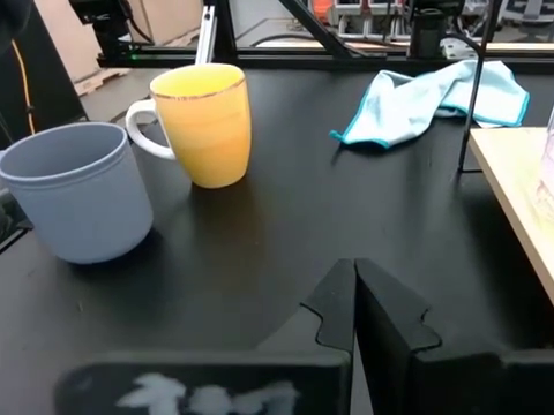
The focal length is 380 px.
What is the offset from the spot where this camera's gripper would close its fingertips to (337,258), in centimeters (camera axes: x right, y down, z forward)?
(2.7, 2.1, 18.6)

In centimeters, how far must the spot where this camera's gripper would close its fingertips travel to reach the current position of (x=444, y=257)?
20.6

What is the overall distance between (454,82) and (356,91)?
0.14 m

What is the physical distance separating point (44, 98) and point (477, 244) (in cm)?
272.8

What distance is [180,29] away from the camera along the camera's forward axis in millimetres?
3766

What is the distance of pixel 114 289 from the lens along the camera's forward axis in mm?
296

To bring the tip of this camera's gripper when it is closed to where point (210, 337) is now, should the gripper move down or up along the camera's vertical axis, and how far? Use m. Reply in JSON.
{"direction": "down", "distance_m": 0.066}

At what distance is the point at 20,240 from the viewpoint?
36.3cm

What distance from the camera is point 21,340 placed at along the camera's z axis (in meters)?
0.27

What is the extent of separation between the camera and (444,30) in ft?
1.88

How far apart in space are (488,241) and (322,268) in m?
0.14

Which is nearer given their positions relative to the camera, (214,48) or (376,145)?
(376,145)

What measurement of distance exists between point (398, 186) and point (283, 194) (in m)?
0.11

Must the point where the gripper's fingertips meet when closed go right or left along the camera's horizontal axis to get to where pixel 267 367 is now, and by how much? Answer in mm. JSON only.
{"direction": "left", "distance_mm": 23}

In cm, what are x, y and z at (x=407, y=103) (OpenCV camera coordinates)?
(16.9, -13.4, 46.8)

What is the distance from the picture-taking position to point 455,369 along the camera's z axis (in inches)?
1.69

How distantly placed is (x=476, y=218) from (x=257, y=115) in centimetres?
32.1

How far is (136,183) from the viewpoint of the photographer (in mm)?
307

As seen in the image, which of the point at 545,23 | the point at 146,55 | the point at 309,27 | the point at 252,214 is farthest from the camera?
the point at 545,23

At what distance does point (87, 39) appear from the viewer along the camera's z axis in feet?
10.18

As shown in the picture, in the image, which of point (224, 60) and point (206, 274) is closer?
point (206, 274)

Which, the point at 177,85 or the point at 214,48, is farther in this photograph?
the point at 214,48

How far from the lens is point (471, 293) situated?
0.826 feet

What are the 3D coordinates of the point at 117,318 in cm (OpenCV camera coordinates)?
(-11.1, 7.8, 27.3)

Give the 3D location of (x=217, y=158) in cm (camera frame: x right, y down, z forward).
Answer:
(-5.5, -4.6, 36.1)

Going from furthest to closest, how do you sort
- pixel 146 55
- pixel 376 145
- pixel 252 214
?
1. pixel 146 55
2. pixel 376 145
3. pixel 252 214

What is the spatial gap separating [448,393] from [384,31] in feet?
7.54
